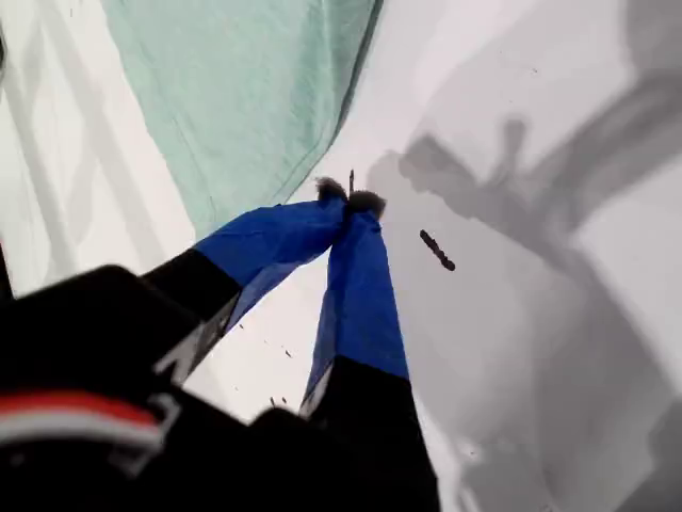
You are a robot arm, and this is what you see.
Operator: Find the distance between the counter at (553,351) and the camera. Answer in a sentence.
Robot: It's roughly 166 mm from the lens.
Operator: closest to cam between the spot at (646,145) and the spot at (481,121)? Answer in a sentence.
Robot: The spot at (646,145) is the nearer one.
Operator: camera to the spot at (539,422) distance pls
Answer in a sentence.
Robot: The camera is 173 mm from the spot at (539,422).
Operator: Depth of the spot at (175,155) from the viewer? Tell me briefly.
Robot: 306 mm.
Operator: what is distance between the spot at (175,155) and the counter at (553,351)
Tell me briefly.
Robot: Best guess: 232 mm.
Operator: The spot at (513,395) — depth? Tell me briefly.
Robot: Around 178 mm.
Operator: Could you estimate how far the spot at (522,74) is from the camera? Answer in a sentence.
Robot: The spot at (522,74) sits about 160 mm away.
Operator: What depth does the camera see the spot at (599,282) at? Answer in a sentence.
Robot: The spot at (599,282) sits about 154 mm away.
